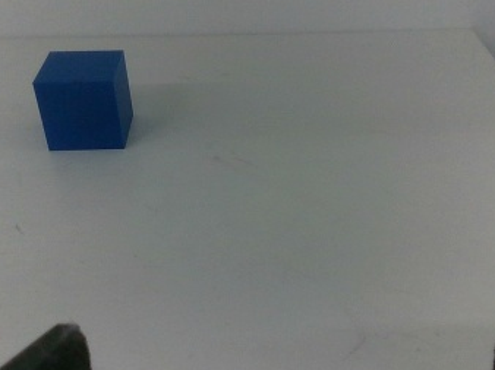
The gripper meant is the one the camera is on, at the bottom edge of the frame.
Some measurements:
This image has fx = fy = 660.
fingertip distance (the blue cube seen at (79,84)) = 346 millimeters.
